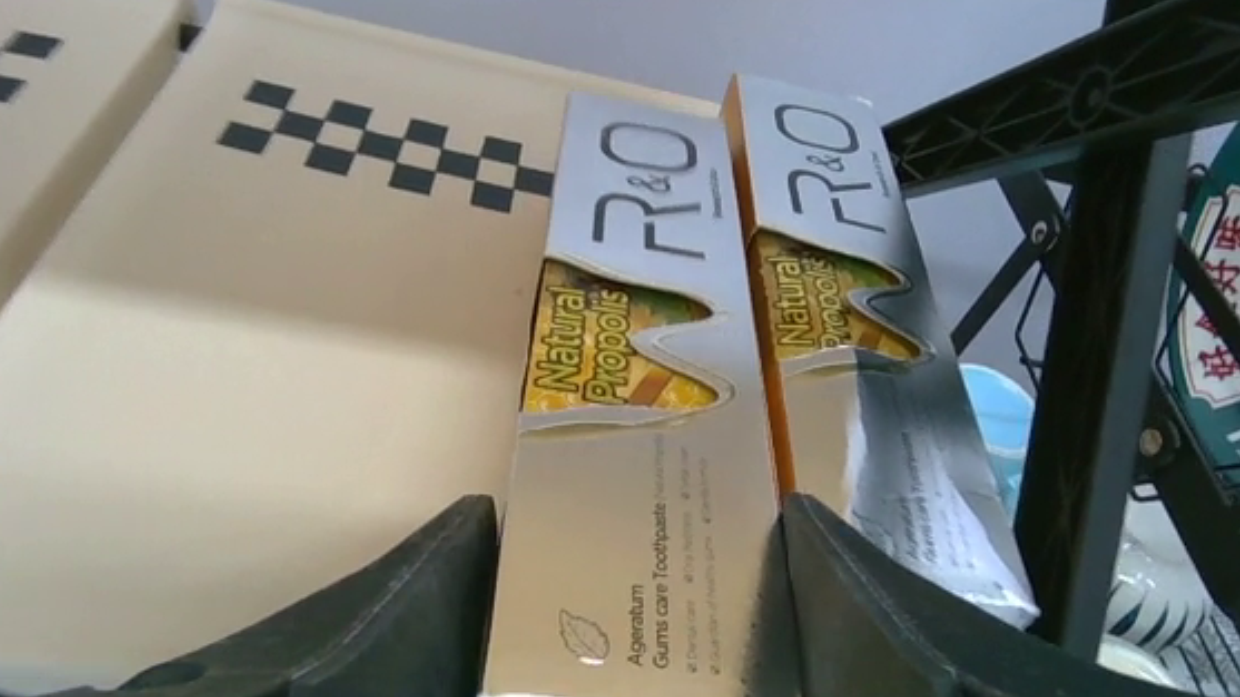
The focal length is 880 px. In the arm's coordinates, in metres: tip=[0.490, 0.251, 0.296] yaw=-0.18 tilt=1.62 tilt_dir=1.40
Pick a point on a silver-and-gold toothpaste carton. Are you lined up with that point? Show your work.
Silver-and-gold toothpaste carton: pixel (640, 662)
Going straight down, the gripper lands at: (636, 516)
Error right in the image: about -0.001 m
Error up in the image: about -0.029 m
Image right, in the arm's axes = (cos(yaw), sin(yaw)) = (cos(-0.18), sin(-0.18)) = (0.984, -0.179)
Image up, in the arm's axes = (-sin(yaw), cos(yaw)) = (0.179, 0.984)
Move = error right * image right + error up * image up = -0.001 * (0.984, -0.179) + (-0.029) * (0.179, 0.984) = (-0.006, -0.028) m
Target = tip + move = (0.490, 0.251) + (-0.006, -0.028) = (0.484, 0.223) m
Distance to move = sqrt((-0.006)^2 + (-0.028)^2) = 0.029 m
Lined up (within 0.02 m)? 0.029 >= 0.02, so no
